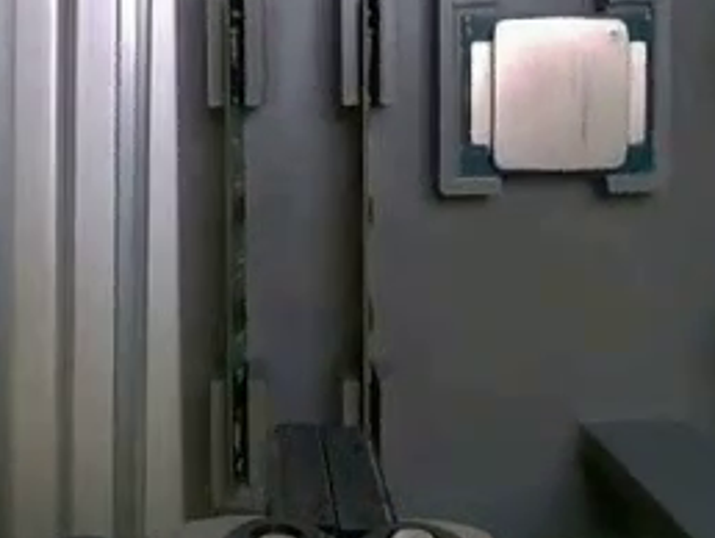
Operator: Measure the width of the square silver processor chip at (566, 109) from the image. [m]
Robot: 0.045 meters
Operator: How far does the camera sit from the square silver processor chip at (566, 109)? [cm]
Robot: 30.0 centimeters
